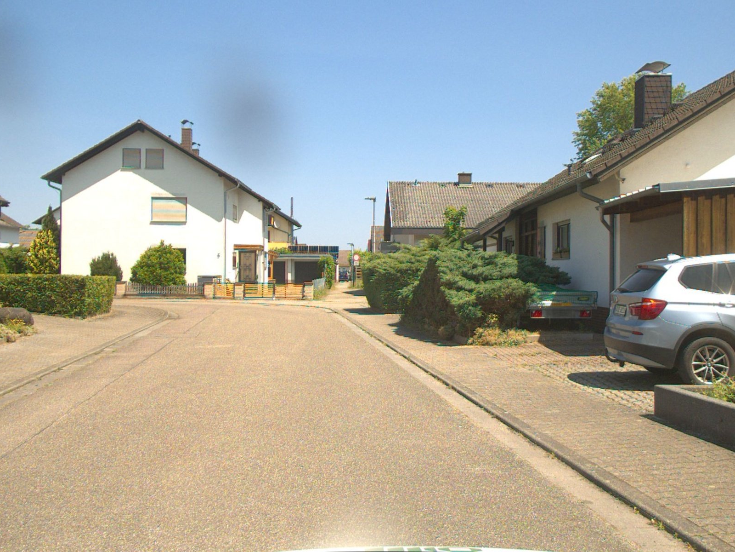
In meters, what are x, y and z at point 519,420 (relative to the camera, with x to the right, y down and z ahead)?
(1.61, 1.46, 7.84)

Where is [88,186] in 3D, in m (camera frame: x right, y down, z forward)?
(-15.93, -4.85, 42.66)

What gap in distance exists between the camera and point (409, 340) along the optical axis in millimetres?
16954

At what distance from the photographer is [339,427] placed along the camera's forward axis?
762cm

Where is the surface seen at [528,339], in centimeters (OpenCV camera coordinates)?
(343, 127, 1569)

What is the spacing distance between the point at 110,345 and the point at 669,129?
1258 centimetres

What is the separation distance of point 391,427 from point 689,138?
1135cm

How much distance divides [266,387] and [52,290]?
14.0 meters

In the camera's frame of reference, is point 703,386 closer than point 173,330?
Yes

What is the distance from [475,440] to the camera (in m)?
6.97

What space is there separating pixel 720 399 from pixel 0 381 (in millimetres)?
9463

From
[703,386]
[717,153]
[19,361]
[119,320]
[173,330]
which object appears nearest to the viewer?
[703,386]

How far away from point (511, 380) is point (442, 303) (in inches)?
277

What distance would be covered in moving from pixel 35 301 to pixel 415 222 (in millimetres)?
26522

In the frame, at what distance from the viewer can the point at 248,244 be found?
47904mm

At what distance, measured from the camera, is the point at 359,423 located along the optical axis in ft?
25.3

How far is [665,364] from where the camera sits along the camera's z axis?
9.37 metres

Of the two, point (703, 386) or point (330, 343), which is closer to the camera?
point (703, 386)

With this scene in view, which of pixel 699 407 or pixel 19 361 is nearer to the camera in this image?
pixel 699 407

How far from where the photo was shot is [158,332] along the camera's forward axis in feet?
64.9

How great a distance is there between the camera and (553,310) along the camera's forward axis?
52.6 feet

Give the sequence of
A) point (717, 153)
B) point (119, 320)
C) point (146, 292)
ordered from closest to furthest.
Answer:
1. point (717, 153)
2. point (119, 320)
3. point (146, 292)

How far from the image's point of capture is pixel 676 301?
9339 millimetres
